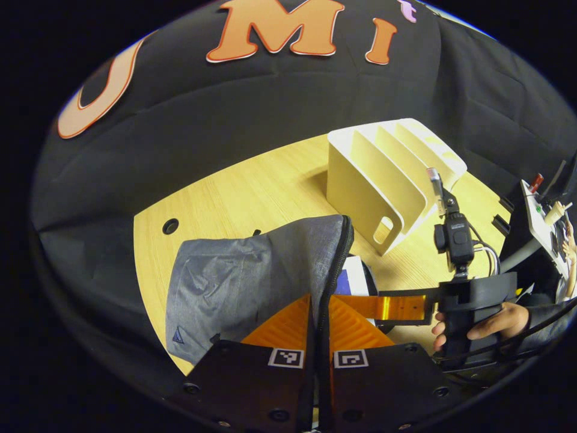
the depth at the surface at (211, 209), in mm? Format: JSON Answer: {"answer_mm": 490}
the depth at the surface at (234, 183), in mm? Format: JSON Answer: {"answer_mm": 545}
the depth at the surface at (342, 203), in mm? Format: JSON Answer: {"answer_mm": 410}
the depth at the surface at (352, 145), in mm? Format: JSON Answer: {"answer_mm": 400}
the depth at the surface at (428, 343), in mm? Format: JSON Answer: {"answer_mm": 213}
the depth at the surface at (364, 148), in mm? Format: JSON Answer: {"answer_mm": 374}
